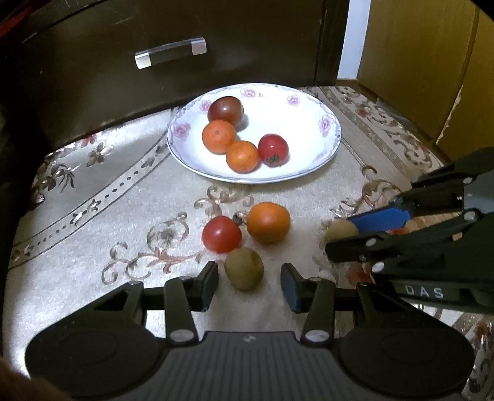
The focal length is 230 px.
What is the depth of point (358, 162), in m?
0.231
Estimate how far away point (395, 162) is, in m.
0.231
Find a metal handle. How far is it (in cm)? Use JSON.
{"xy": [170, 57], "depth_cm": 22.2}
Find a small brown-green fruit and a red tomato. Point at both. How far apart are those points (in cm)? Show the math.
Small brown-green fruit: at (244, 268), depth: about 14.8 cm
Red tomato: at (221, 233), depth: about 16.3 cm
Gap across the image: about 2.7 cm
Depth gap = 16.3 - 14.8 = 1.5 cm
Total distance = sqrt(gap across the image^2 + depth gap^2) = sqrt(2.7^2 + 1.5^2) = 3.1 cm
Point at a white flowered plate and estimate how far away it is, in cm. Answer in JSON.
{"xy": [327, 148], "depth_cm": 20.4}
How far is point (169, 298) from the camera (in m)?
0.082
